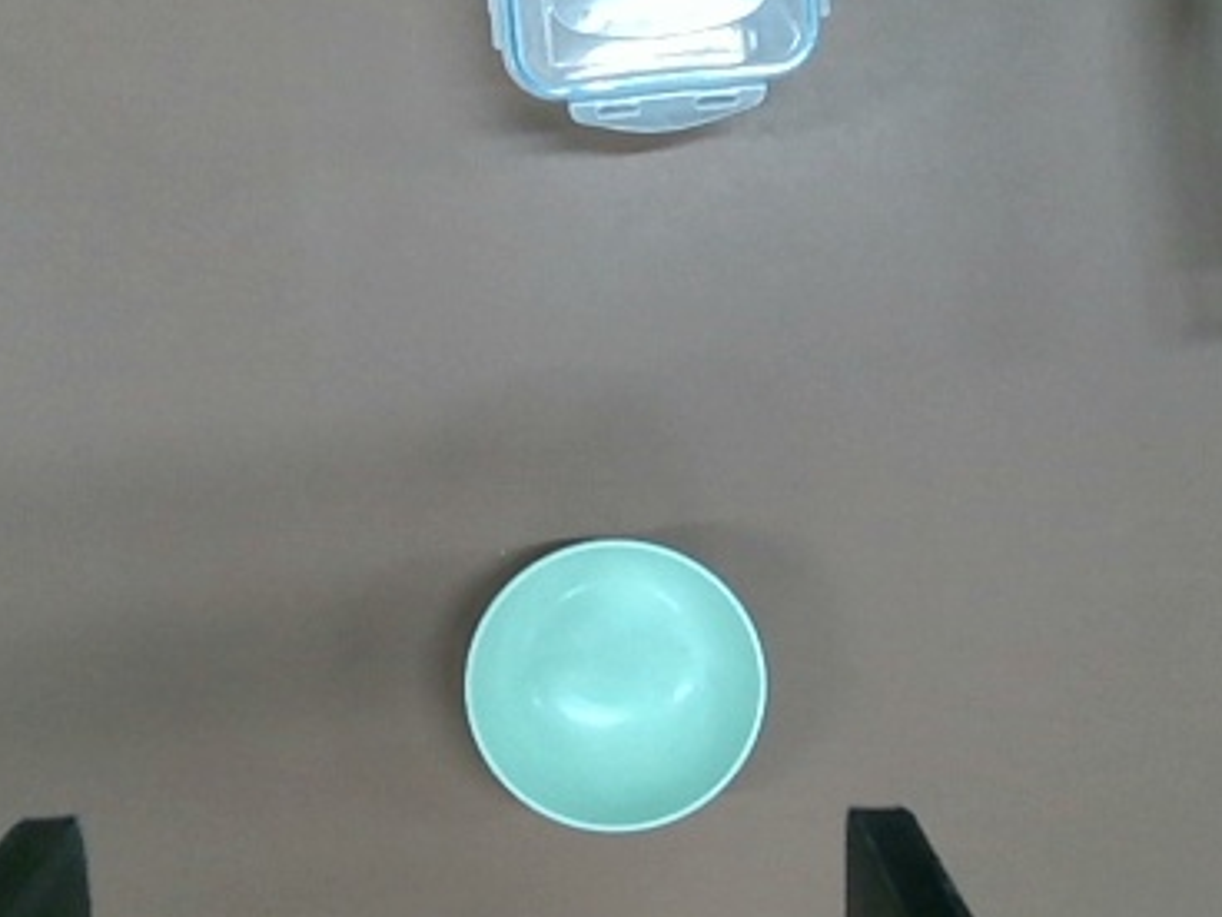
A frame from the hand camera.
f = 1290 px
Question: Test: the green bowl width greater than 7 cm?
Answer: yes

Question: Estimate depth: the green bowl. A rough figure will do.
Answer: ~63 cm

